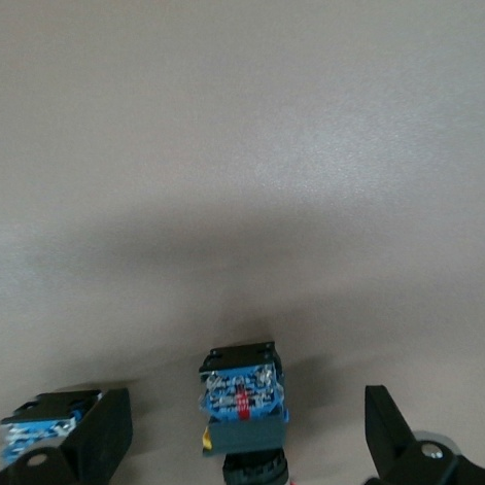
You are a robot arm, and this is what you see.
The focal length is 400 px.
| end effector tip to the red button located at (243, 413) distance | 0.7 in. |
